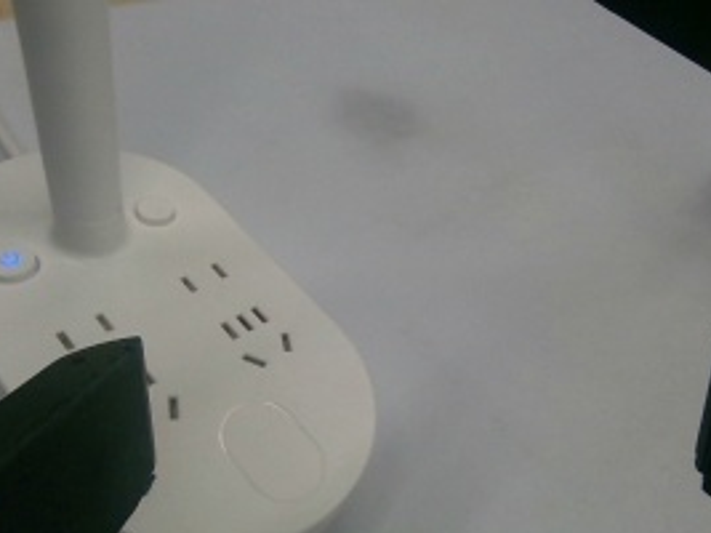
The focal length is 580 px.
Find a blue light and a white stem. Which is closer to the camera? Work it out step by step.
Blue light: at (9, 265), depth ~ 18.6 cm
White stem: at (78, 131), depth ~ 16.4 cm
Comparison: 16.4 < 18.6
Closer: white stem
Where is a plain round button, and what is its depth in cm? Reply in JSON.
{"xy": [158, 209], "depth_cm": 21.8}
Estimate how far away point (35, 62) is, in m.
0.149
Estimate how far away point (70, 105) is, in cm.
15.7
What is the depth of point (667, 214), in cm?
37.9
